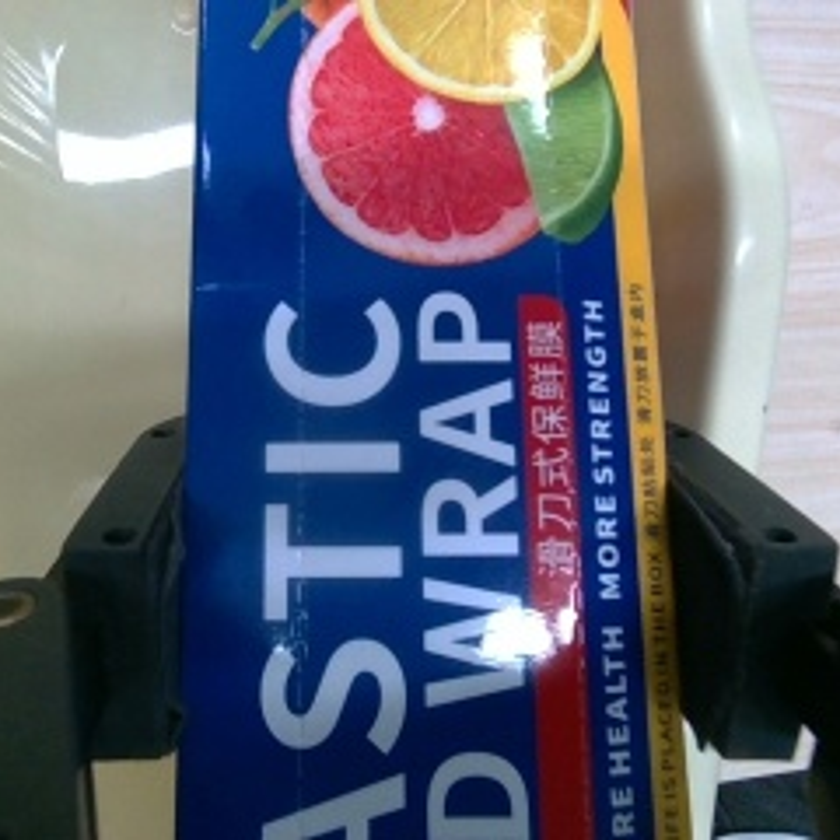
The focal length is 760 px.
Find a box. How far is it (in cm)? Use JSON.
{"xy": [418, 435], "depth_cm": 8.0}
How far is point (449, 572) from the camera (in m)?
0.08
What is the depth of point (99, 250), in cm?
23.1
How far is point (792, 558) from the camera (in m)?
0.07
